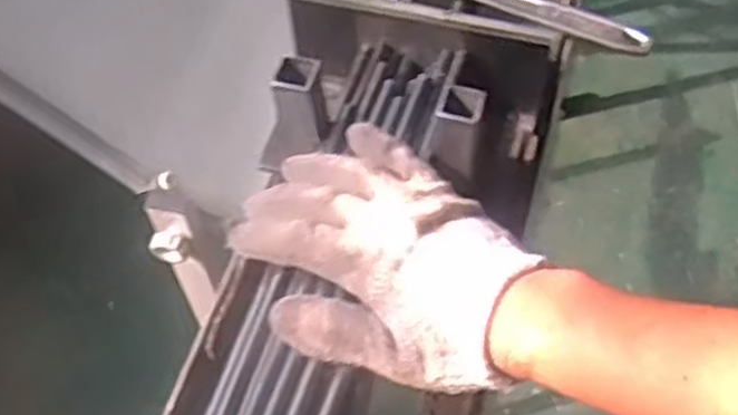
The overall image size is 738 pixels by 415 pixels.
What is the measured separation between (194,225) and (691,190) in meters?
1.231

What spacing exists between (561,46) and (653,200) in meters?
1.036

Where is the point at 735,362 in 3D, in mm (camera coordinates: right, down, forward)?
(163, 69, 389)

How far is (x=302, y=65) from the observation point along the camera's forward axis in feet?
1.863

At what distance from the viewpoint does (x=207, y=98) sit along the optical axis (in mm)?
1001

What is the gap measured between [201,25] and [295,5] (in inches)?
15.22

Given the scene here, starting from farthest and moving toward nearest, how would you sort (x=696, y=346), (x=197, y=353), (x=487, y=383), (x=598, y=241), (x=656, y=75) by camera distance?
(x=656, y=75), (x=598, y=241), (x=197, y=353), (x=487, y=383), (x=696, y=346)

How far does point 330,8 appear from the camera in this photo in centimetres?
62.7

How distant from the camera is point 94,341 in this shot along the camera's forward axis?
70.42 inches

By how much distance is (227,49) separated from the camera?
101.2 cm

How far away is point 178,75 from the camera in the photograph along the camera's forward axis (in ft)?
3.220

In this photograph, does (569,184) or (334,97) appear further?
(569,184)

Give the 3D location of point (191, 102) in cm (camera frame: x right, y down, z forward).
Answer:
(-19.3, -11.5, 99.0)

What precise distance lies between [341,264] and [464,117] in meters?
0.121

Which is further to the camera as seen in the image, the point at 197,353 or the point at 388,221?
the point at 197,353

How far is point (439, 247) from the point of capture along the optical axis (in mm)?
492

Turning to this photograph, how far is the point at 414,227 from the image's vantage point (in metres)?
0.493

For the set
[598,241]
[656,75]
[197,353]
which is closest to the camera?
[197,353]

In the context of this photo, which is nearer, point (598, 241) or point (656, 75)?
point (598, 241)

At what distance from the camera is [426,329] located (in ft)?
1.535

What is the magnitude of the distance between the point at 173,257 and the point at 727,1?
1.522 metres

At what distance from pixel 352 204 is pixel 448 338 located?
101mm

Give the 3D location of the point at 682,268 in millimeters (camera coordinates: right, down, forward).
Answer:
(592, 115, 1654)
